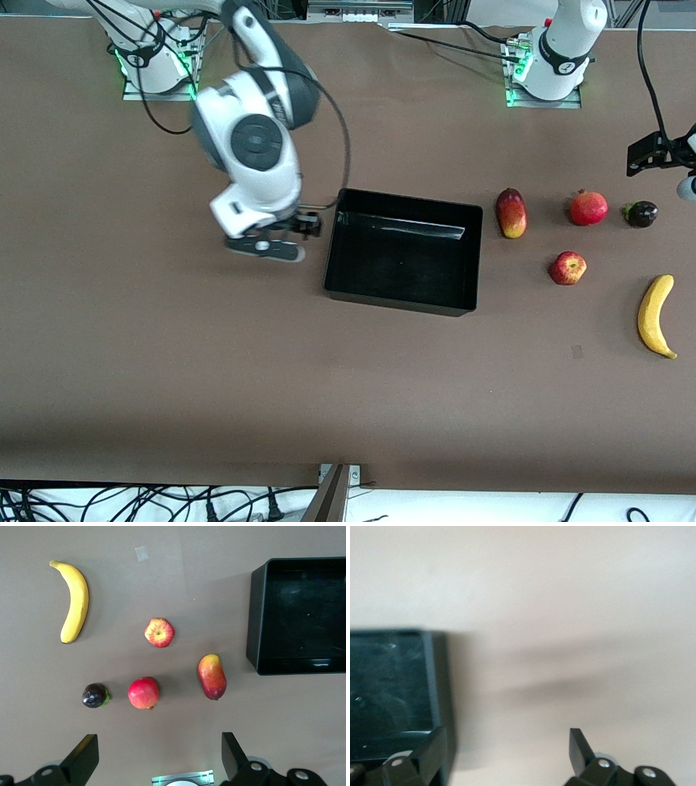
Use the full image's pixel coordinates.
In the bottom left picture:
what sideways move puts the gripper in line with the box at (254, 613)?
My estimate is 19.3 centimetres right.
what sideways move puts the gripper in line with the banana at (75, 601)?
My estimate is 22.1 centimetres left.
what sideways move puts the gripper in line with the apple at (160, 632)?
My estimate is 2.3 centimetres left.
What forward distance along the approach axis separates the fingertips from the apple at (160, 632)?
32.0 centimetres more.
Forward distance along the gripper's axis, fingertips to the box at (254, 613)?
Around 33.0 centimetres to go.
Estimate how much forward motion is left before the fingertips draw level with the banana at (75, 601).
33.3 centimetres from the fingertips.
